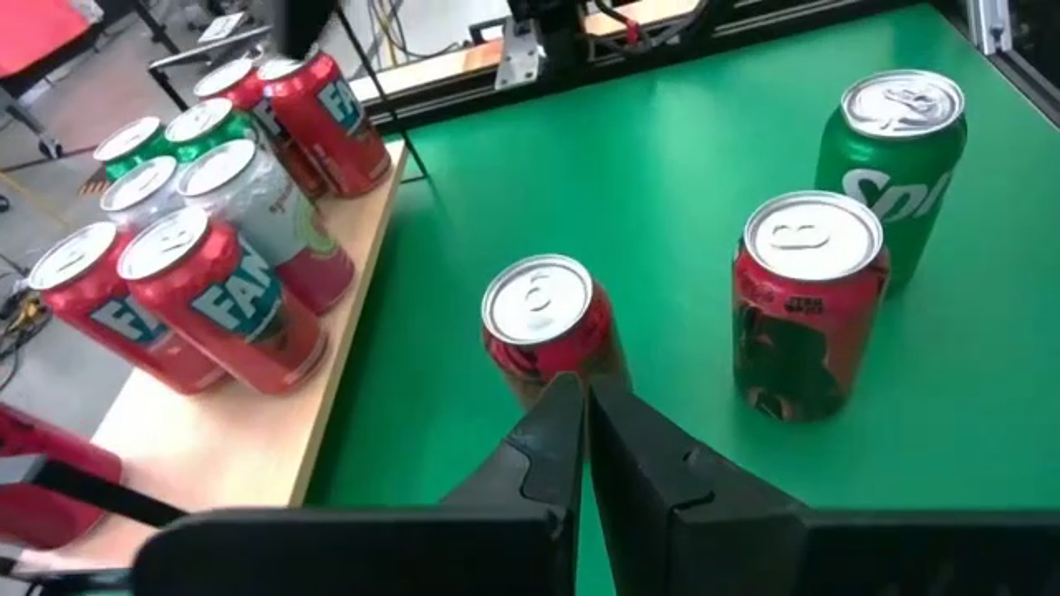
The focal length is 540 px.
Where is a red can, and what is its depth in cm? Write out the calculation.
Pixel: (78, 283)
Opposite edges: (65, 238), (163, 381)
Size in pixels = sqrt((163 - 65)**2 + (381 - 238)**2) = 173 px
Real size ~ 10.6 cm
Distance from the camera = focal length * real size / size in pixels = 540 * 10.6 / 173 = 33.1 cm
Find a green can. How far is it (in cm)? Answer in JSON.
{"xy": [896, 129], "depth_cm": 25.1}
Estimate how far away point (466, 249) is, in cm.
48.2
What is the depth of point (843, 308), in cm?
22.2
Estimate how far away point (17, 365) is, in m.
2.11
